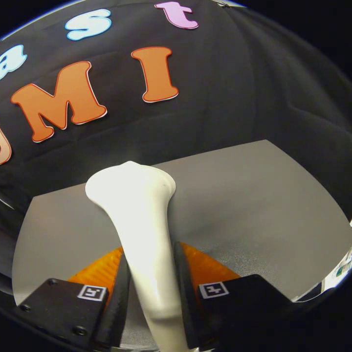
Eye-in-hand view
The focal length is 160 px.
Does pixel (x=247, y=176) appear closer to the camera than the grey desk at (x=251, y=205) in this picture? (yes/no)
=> No.
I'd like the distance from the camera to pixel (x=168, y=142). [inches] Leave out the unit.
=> 34.1
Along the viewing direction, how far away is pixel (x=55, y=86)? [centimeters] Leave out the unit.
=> 42.3
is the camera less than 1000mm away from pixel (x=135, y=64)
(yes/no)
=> Yes.
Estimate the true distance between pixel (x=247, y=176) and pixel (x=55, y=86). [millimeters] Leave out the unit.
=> 765
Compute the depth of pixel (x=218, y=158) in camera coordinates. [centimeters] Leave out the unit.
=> 29.7
